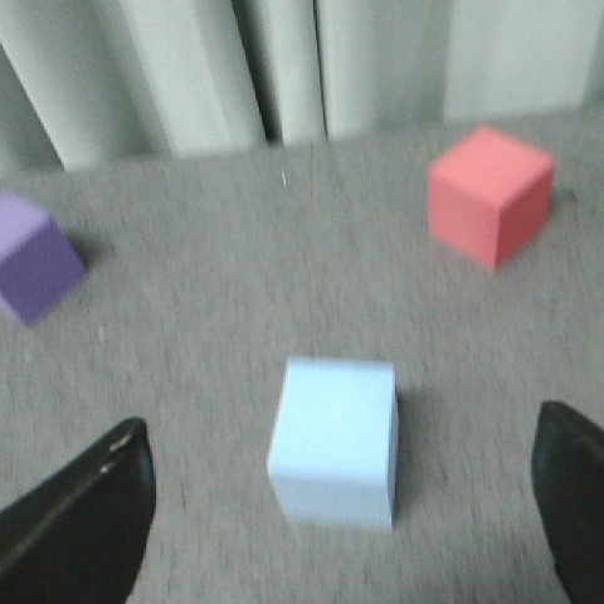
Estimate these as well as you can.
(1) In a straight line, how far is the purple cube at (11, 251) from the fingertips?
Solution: Roughly 391 millimeters.
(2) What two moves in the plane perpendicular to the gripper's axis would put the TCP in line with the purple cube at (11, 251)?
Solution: Left 229 millimeters, down 57 millimeters.
